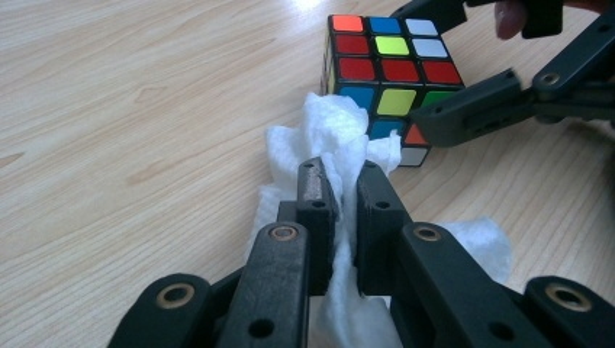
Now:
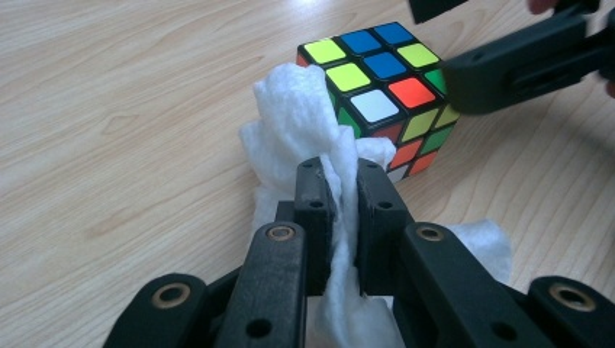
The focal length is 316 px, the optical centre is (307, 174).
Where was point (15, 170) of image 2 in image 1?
[62, 131]
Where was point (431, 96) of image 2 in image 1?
moved
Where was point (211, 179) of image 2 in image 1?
[234, 137]
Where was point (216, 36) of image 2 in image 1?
[232, 22]
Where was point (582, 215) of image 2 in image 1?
[566, 167]
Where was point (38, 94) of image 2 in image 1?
[76, 70]
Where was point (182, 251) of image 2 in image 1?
[212, 194]
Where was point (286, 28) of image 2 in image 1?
[295, 14]
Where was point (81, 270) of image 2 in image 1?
[126, 209]
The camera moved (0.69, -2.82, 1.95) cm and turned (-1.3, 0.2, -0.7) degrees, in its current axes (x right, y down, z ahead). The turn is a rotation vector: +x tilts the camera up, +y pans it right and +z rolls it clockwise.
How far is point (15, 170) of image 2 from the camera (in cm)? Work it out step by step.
In image 1: (62, 131)
Lens distortion: small
Corrected for the turn = (62, 131) rotated by (1.3, -0.2, 0.7) degrees = (60, 121)
Disparity in y = 121 − 170 = -49 px
Pixels from centre = 121 − 174 = -53 px
Depth = (focal length × move down − pixels from centre × move ahead) ÷ disparity = (316 × (-2.82) − (-53) × 1.95) ÷ (-49) = (-891.12 − (-103.35)) ÷ (-49) = -787.77 ÷ (-49) = 16.1 cm
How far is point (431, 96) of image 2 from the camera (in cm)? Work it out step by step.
In image 1: it moved, so can't triangulate
Depth ≈ 12.4 cm
